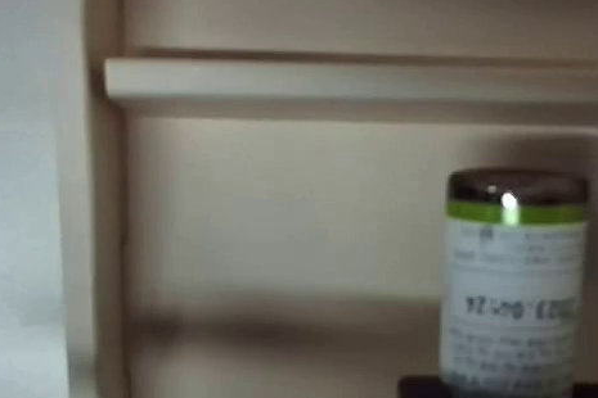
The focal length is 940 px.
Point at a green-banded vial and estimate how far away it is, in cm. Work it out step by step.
Pixel: (515, 271)
Opposite edges: (439, 353), (574, 359)
Apparent size = √((574 - 439)² + (359 - 353)²) = 135 px
Real size ≈ 2.3 cm
Depth = focal length × real size / apparent size = 940 × 2.3 / 135 = 16.0 cm
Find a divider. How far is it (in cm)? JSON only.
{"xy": [542, 95], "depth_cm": 18.3}
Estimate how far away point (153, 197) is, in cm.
19.3
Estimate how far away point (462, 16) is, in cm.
19.0
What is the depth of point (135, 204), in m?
0.193
